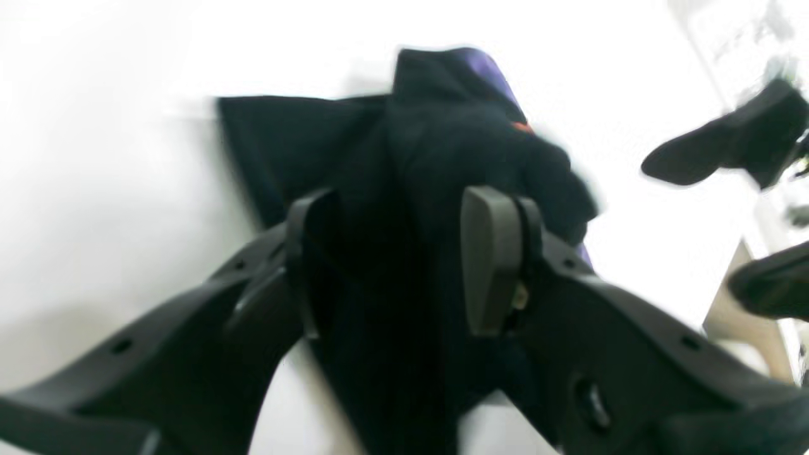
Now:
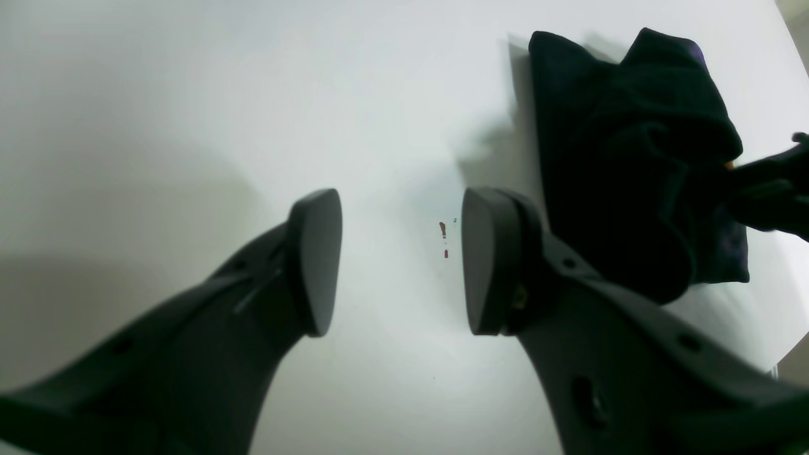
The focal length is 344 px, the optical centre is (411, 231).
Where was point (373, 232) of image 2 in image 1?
out of view
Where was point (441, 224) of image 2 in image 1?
out of view
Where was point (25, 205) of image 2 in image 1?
out of view
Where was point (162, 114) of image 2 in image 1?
out of view
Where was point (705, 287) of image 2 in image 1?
hidden
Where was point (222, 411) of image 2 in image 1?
on the gripper
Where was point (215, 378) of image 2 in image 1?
on the gripper
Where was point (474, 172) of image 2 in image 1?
hidden
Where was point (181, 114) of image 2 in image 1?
out of view
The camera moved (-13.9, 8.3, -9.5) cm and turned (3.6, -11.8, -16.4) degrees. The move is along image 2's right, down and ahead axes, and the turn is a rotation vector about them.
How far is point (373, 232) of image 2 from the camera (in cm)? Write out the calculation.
Match in image 1: out of view, so can't triangulate
Depth ≈ 21.7 cm
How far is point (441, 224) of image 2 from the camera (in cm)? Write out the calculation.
Match in image 1: out of view, so can't triangulate
Depth ≈ 23.3 cm
